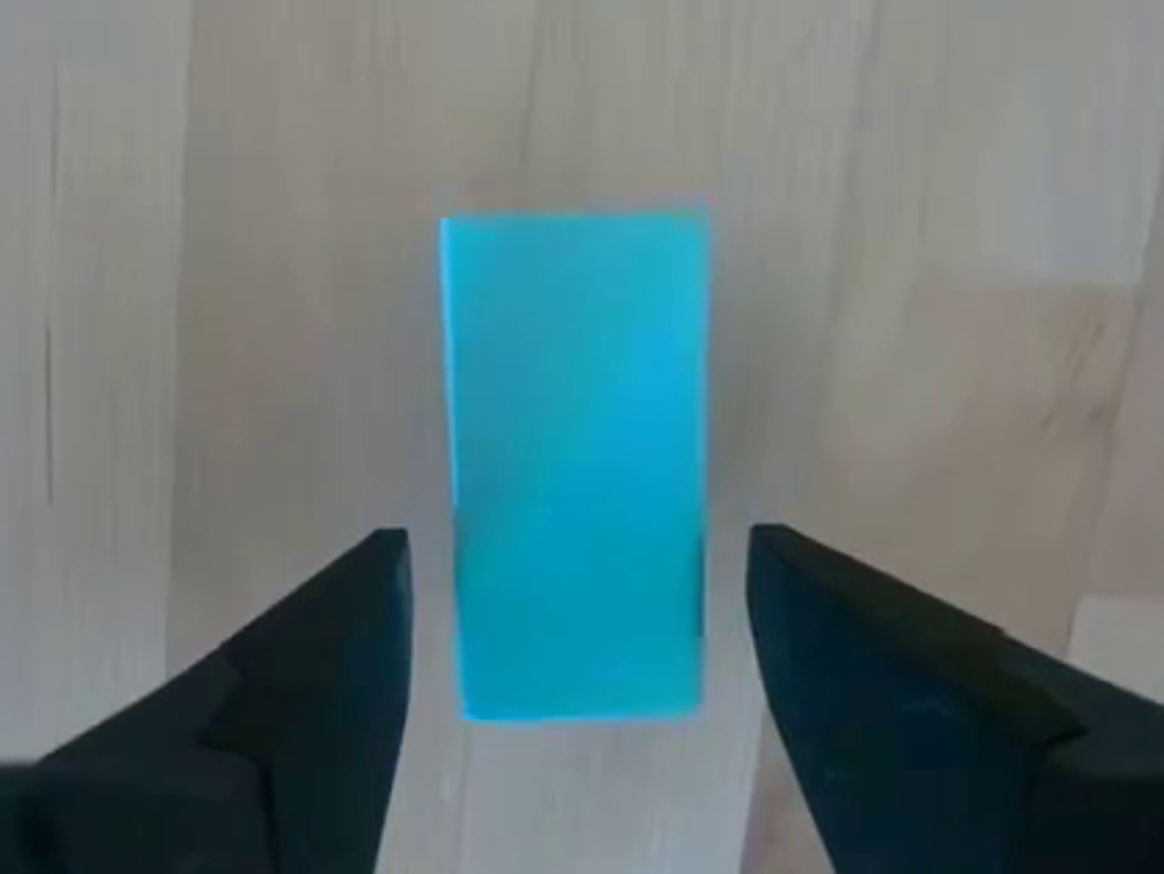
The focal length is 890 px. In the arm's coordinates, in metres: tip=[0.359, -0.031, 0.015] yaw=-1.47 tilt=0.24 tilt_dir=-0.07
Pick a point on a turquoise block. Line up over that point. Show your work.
Turquoise block: pixel (572, 288)
Spot straight below the gripper: (581, 580)
Offset right in the picture ≈ -0.003 m
Offset up in the picture ≈ 0.036 m
Picture right, in the arm's axes = (cos(yaw), sin(yaw)) = (cos(-1.47), sin(-1.47)) = (0.101, -0.995)
Picture up, in the arm's axes = (-sin(yaw), cos(yaw)) = (0.995, 0.101)
Move = offset right × picture right + offset up × picture up = -0.003 × (0.101, -0.995) + 0.036 × (0.995, 0.101) = (0.036, 0.007) m
Goal = tip + move = (0.359, -0.031) + (0.036, 0.007) = (0.395, -0.024) m
Distance to move = √(0.036² + 0.007²) = 0.037 m
Already lined up (within 0.02 m)? 0.037 ≥ 0.02, so no
